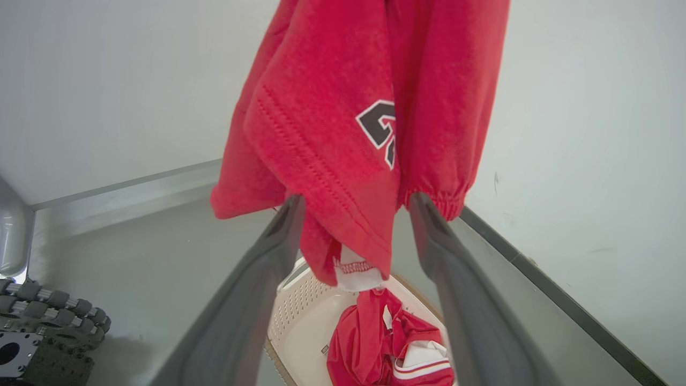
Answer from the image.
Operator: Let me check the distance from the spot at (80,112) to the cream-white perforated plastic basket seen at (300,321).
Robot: approx. 25.2 inches
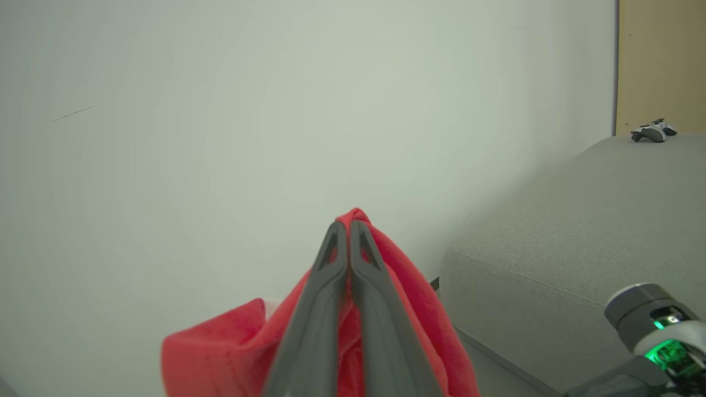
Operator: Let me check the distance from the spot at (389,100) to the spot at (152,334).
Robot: approx. 33.8 inches
